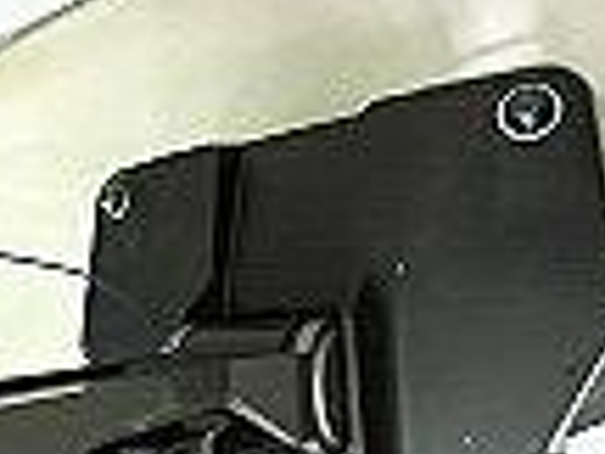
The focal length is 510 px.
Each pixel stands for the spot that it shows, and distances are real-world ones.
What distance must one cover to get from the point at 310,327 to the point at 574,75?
12.83 inches

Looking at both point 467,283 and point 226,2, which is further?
point 226,2

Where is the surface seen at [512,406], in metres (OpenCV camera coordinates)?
(0.176, 0.151, 0.421)

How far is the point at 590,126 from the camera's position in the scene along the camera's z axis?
44.3 cm

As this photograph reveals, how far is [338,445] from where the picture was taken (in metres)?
0.443

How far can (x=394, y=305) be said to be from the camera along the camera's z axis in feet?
1.578

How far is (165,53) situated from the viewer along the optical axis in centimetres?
108.7

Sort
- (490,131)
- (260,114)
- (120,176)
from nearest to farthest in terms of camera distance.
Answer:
(490,131)
(120,176)
(260,114)

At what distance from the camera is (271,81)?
3.111ft

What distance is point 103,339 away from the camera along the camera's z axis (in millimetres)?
680

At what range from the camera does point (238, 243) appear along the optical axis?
2.124 feet

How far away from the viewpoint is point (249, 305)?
608mm

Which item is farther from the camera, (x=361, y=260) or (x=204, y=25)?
(x=204, y=25)

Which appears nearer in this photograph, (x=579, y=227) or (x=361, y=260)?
(x=579, y=227)

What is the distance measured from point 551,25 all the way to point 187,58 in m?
0.677

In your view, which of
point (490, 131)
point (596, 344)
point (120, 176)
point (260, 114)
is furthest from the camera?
point (260, 114)

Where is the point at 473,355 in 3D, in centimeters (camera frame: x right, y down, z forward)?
(15.1, 11.4, 44.4)

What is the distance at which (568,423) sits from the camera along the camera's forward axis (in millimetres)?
403

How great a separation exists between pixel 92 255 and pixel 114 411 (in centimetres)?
52.5

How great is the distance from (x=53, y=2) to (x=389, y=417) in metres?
1.168

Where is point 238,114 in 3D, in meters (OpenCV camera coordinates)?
(-0.123, -0.215, 0.974)

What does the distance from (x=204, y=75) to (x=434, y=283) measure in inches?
28.83

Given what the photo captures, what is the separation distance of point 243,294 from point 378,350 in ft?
0.671
